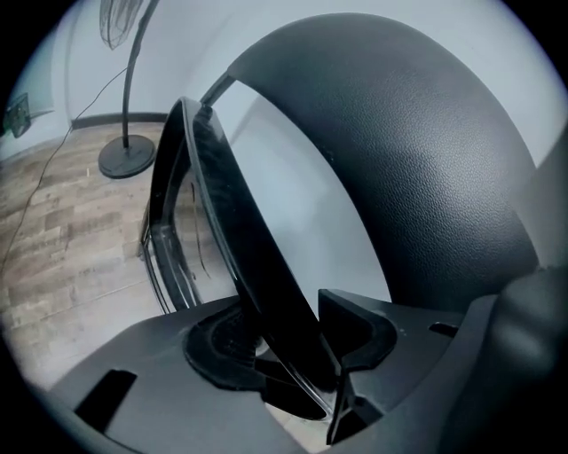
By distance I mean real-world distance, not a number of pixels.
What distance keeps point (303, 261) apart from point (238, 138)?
26.8 cm

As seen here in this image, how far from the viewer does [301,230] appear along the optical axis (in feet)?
0.622

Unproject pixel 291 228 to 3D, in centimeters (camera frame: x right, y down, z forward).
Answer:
(0.7, 0.2, 19.9)

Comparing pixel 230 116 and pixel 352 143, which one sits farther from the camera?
pixel 230 116

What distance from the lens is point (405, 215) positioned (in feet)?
0.354

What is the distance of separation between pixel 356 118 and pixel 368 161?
0.052 metres

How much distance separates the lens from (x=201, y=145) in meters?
0.091

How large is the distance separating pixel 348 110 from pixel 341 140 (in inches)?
1.49

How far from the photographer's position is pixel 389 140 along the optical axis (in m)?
0.100

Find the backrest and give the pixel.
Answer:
(418, 177)

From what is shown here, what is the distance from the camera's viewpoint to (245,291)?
7.1 centimetres

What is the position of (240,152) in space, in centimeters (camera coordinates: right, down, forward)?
(-9.2, -14.7, 24.0)

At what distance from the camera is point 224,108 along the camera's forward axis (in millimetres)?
251

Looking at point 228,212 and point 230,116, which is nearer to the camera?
point 228,212

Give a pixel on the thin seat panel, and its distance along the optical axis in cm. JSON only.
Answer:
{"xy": [222, 204], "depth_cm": 8.2}

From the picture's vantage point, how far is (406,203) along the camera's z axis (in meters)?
0.105

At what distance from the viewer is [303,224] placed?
18.5 centimetres

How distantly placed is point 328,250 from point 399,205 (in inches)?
3.89
